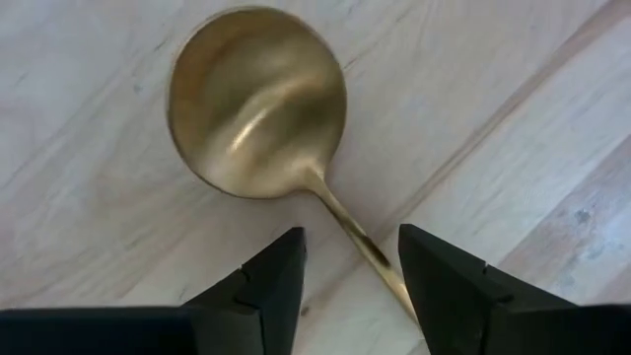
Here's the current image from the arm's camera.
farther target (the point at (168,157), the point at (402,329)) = the point at (402,329)
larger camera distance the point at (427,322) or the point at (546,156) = the point at (546,156)
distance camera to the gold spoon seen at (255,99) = 3 in
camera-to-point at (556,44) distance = 4 in
